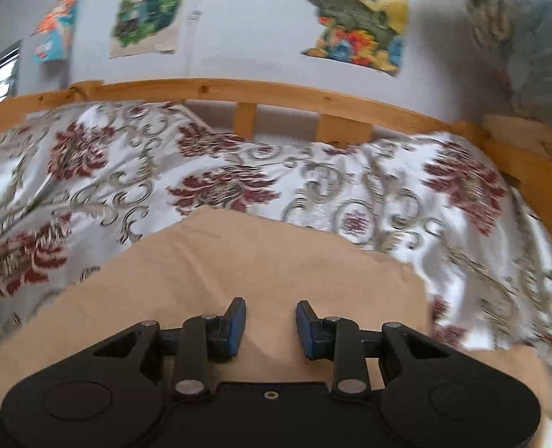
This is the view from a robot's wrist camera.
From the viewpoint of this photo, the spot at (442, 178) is 34.3 centimeters away.
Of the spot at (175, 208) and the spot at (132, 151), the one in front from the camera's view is the spot at (175, 208).
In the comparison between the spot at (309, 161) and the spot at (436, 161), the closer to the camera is the spot at (436, 161).
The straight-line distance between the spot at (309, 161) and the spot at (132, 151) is 35.5 centimeters.
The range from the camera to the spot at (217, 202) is 37.6 centimeters.
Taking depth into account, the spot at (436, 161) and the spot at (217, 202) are 33.9 centimeters apart.
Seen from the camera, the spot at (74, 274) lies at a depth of 21.8 centimeters.
